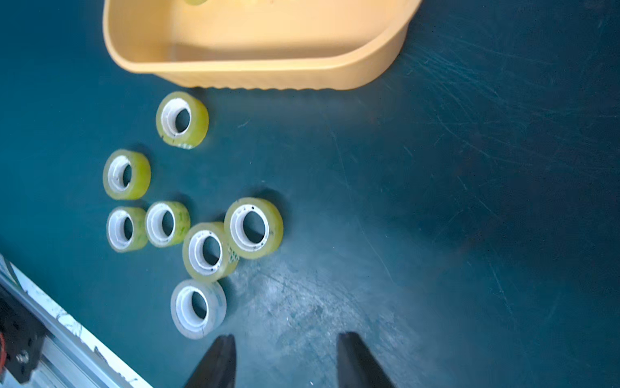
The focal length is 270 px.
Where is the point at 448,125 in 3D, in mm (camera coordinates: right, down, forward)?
(93, -43, 202)

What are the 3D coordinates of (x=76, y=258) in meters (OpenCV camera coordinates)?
(-0.275, 0.070, 0.288)

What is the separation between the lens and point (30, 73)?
33.8cm

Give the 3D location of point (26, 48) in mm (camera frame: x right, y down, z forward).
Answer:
(-399, -190, 344)

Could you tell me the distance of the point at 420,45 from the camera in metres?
0.211

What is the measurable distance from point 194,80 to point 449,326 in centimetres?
25.7

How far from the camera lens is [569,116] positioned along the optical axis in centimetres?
18.6

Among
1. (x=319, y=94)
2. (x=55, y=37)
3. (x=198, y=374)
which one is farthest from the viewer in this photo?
(x=55, y=37)

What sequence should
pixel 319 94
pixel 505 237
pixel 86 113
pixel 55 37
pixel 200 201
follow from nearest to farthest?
pixel 505 237, pixel 319 94, pixel 200 201, pixel 86 113, pixel 55 37

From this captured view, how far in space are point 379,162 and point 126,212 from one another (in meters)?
0.240

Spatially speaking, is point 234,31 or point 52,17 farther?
point 52,17

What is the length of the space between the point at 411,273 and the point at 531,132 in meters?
0.111

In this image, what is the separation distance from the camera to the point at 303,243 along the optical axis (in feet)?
0.726

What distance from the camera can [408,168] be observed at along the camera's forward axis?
0.206 metres

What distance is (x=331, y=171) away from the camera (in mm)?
220

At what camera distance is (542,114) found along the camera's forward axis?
19.0 cm

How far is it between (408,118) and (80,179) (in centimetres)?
35.7

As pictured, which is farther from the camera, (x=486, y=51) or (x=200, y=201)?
(x=200, y=201)

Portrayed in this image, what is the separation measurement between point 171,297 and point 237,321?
0.247ft

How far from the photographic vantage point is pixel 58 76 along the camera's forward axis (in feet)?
1.053

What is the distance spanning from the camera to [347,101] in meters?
0.222

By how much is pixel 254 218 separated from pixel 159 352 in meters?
0.161

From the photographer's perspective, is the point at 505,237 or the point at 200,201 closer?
the point at 505,237
